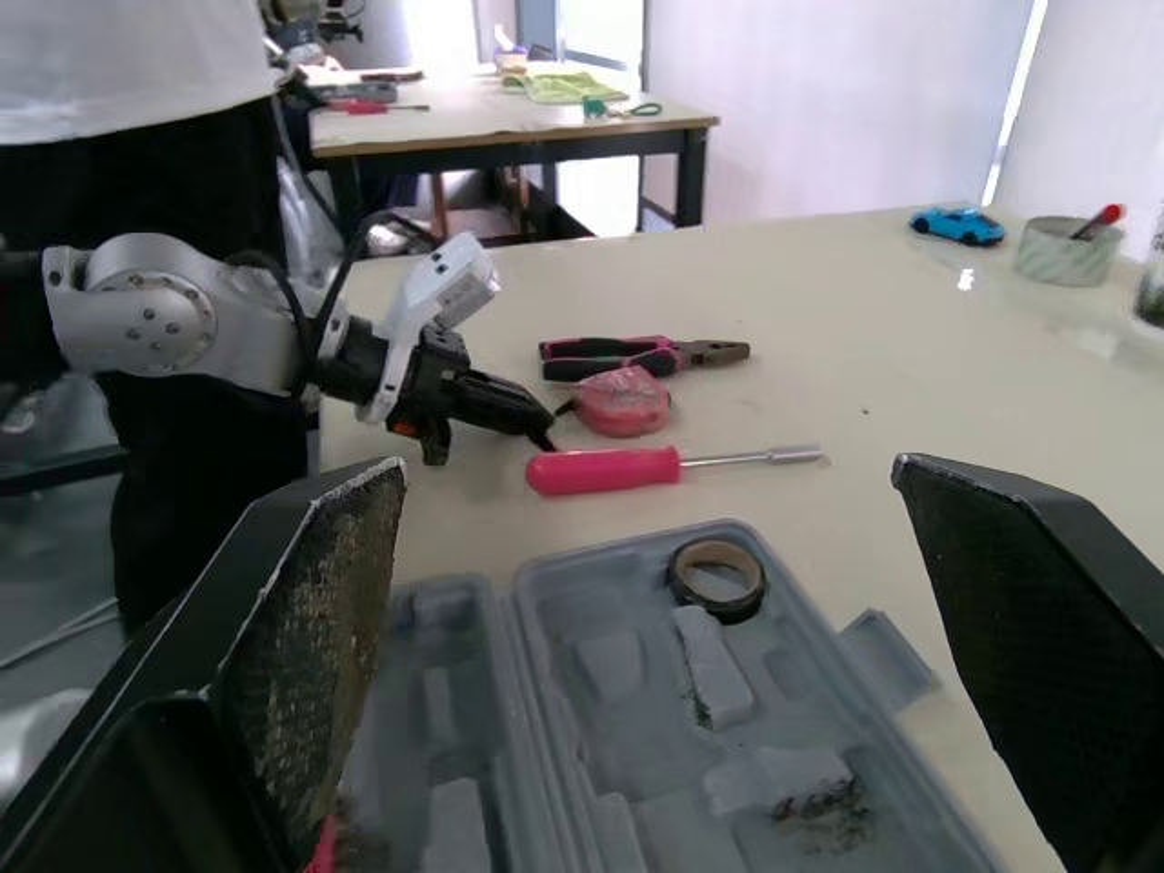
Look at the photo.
How far off is the black tape roll @ (733, 610) from whoever took this picture?

0.302 metres

Is the black tape roll @ (733, 610) small enough across to fit a 0.07 metres opening? True or false?

true

